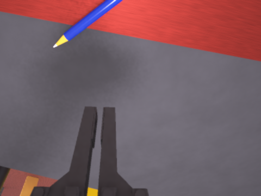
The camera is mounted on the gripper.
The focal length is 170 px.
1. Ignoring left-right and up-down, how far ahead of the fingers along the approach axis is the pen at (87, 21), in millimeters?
123
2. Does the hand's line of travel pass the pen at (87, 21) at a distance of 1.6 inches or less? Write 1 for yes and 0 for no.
1
